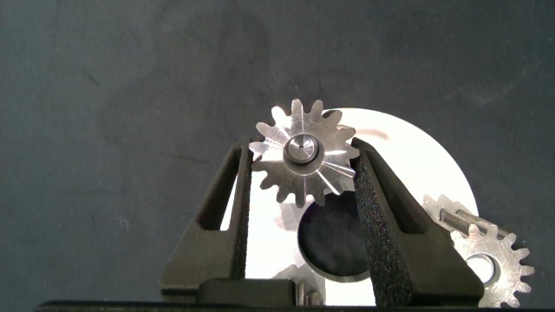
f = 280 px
### Is pixel column 110, row 165 further away from the camera than the carrier pins seen at column 302, row 149? Write 1 for yes and 0 for no.
1

### Is the white disc seen at column 408, row 165 further away from the camera than pixel column 404, row 200? Write 1 for yes and 0 for no.
1

### Is pixel column 549, row 114 further away from the camera than pixel column 173, row 291? Write 1 for yes and 0 for no.
1

### Is pixel column 297, row 192 further away from the camera than pixel column 460, row 161? Write 1 for yes and 0 for no.
0

### From where this photo was taken, how far away is pixel column 256, row 79?
15.9 centimeters

